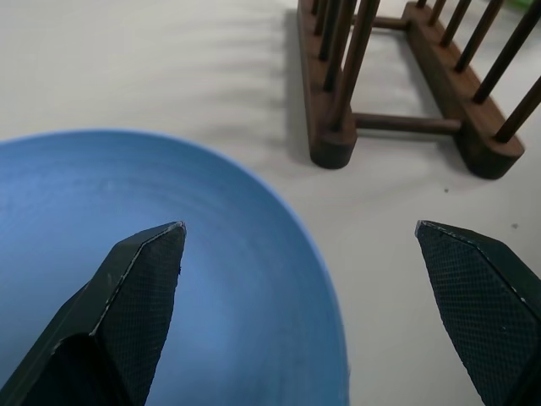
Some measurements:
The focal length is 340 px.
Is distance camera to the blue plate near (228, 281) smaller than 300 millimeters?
Yes.

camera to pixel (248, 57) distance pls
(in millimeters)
266 millimeters.

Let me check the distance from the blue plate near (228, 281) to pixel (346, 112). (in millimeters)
121 millimeters.

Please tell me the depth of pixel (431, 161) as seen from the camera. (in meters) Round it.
0.21 meters.

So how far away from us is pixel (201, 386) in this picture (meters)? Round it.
0.12 meters.

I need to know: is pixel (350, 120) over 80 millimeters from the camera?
Yes.

